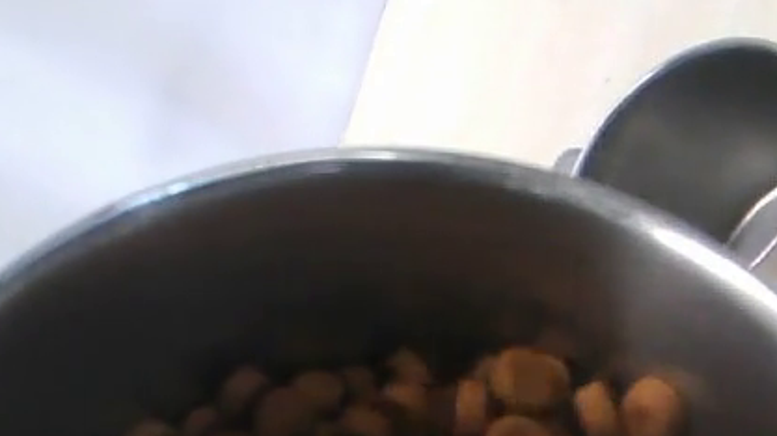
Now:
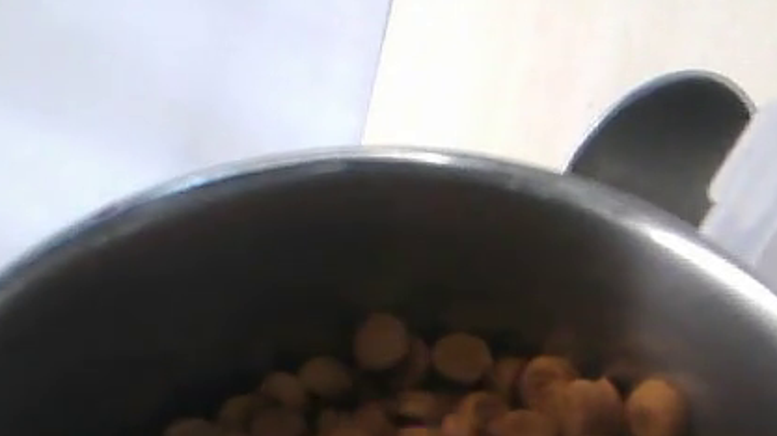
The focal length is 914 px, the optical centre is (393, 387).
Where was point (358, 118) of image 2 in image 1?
[353, 81]
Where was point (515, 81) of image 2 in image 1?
[525, 56]
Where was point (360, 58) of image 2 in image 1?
[360, 20]
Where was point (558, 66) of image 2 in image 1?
[572, 44]
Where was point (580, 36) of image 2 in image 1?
[599, 16]
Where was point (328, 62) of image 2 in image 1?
[328, 20]
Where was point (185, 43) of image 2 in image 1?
out of view
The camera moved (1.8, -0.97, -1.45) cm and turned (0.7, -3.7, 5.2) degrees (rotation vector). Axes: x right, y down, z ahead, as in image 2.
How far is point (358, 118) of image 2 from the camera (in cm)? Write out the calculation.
Same point in image 1: (353, 81)
Lens distortion: small
Without the rotation = (353, 81) rotated by (-0.7, 3.7, -5.2) degrees = (385, 96)
Disparity in x = 385 − 358 = 27 px
Pixels from centre = 385 − 393 = -8 px
Depth = (focal length × move right − pixels from centre × move ahead) / disparity = (914 × 1.8 − (-8) × (-1.45)) / 27 = (1645.2 − 11.6) / 27 = 1633.6 / 27 = 60.5 cm
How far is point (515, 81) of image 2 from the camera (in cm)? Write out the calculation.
Same point in image 1: (525, 56)
Lens distortion: small
Without the rotation = (525, 56) rotated by (-0.7, 3.7, -5.2) degrees = (555, 52)
Disparity in x = 555 − 515 = 40 px
Pixels from centre = 555 − 393 = 162 px
Depth = (focal length × move right − pixels from centre × move ahead) / disparity = (914 × 1.8 − 162 × (-1.45)) / 40 = (1645.2 − (-234.9)) / 40 = 1880.1 / 40 = 47.0 cm
